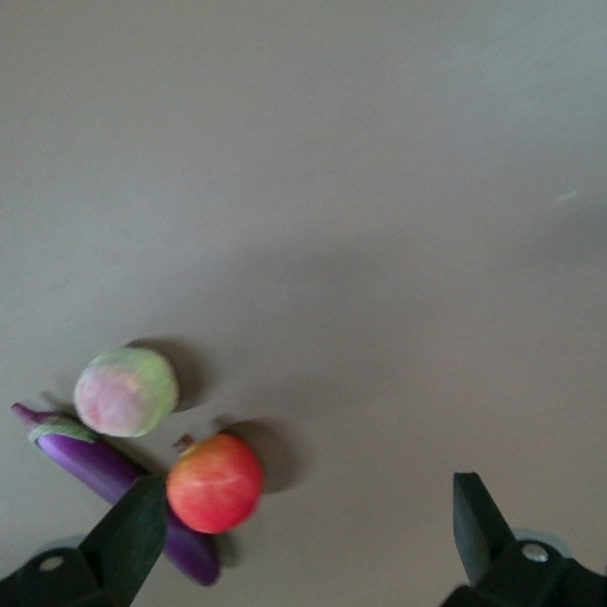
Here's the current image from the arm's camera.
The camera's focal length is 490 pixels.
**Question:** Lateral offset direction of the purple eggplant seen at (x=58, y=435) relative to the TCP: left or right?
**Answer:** Left, I think.

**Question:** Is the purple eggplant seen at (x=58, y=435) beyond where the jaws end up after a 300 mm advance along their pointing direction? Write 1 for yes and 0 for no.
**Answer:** 0

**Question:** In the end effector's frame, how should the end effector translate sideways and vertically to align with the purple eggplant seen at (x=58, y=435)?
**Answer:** Move the gripper 237 mm left and 85 mm down.

